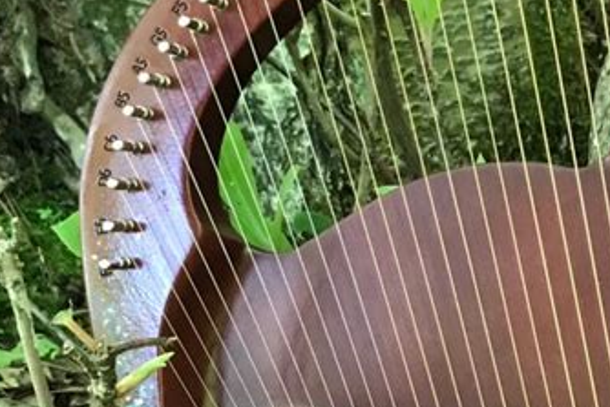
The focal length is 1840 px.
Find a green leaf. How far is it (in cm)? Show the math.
Position in the image: (247, 196)
Edges: (223, 135), (269, 250)
Span in the image = √((269 − 223)² + (250 − 135)²) = 124 px
Actual span ≈ 6.6 cm
Depth = focal length × actual span ÷ span in the image = 1840 × 6.6 ÷ 124 = 97.9 cm
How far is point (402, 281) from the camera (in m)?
0.869
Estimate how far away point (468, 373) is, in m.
0.851
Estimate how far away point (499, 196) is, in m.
0.863
